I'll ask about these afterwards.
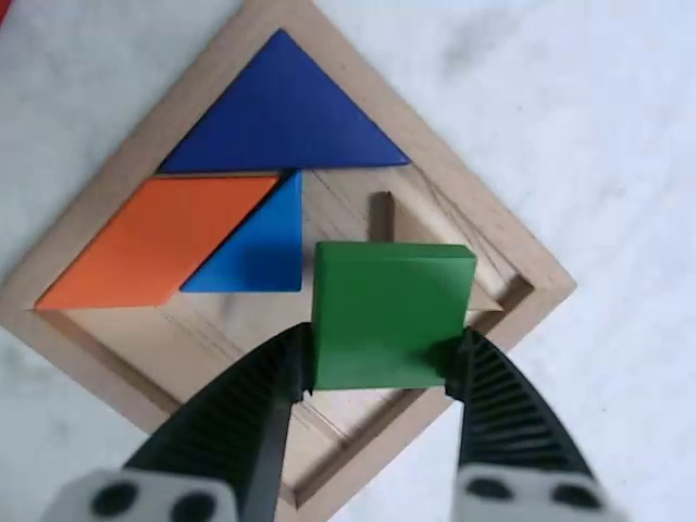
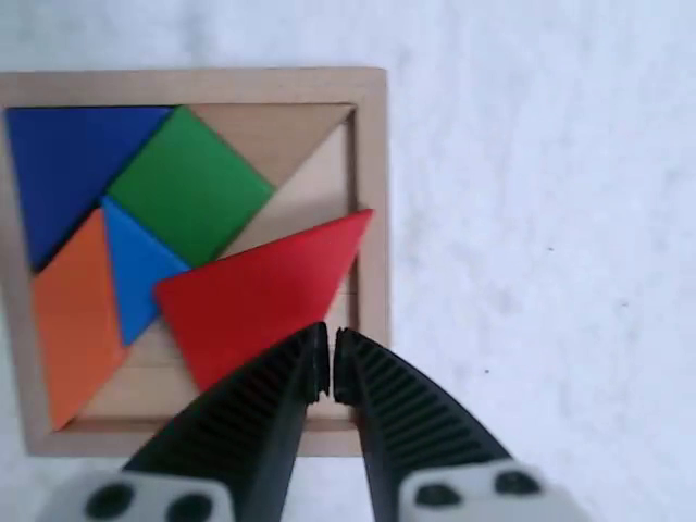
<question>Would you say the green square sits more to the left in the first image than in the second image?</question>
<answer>No</answer>
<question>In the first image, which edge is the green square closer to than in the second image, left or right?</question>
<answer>Right</answer>
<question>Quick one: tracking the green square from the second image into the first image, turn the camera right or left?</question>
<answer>Right</answer>
